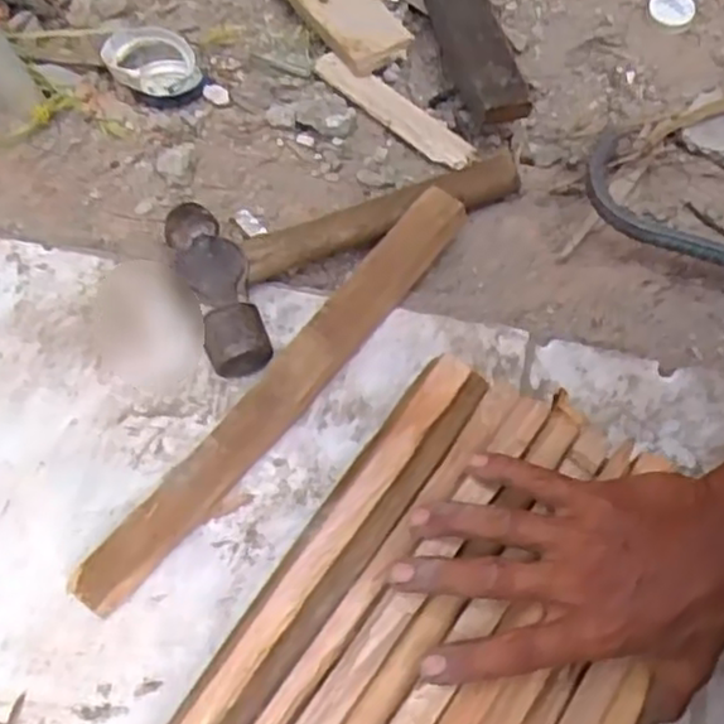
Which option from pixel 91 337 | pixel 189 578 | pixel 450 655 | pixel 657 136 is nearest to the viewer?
pixel 450 655

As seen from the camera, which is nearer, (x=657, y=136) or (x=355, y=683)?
(x=355, y=683)

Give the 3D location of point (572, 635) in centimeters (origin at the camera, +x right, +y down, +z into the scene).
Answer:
(9.9, 12.8, 39.3)

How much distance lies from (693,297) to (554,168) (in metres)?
0.16

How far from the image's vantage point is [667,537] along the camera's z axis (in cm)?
40.0

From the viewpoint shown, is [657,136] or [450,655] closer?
[450,655]

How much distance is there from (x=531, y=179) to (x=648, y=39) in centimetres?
18.7

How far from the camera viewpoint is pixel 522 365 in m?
0.55

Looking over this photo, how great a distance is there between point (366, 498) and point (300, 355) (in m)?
0.12

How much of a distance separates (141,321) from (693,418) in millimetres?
362

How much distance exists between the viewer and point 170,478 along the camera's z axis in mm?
516

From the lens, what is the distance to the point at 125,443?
0.55 meters

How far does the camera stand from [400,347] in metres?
0.56

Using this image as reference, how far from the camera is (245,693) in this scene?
0.45 m

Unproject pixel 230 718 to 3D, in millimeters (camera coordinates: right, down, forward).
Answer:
(-66, 181, 443)

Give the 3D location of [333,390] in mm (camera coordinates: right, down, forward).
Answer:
(-17, 18, 548)

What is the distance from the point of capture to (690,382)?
0.54m

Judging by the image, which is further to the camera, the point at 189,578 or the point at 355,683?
the point at 189,578

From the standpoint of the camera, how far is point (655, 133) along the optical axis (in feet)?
2.16

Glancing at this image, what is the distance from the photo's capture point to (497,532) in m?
0.42

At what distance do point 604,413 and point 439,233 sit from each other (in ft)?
0.53

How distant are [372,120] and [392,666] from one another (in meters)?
0.43

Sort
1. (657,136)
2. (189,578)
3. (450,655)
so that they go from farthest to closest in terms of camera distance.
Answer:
(657,136)
(189,578)
(450,655)
